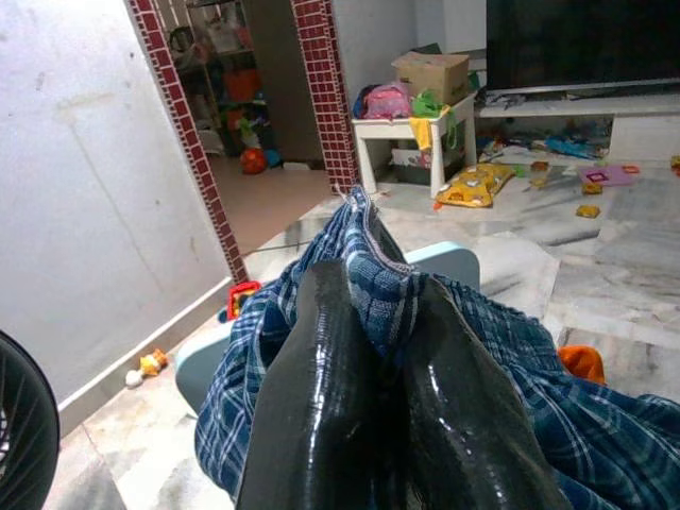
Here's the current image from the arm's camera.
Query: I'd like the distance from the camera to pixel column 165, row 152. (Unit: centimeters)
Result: Approximately 129.8 cm.
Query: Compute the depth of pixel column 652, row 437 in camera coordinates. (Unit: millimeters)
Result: Approximately 129 mm.
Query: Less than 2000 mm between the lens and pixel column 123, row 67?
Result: Yes.
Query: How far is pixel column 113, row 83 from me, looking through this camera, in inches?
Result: Approximately 45.9 in.
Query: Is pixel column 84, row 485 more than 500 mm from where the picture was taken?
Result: Yes.
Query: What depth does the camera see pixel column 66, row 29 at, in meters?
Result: Approximately 1.069 m.
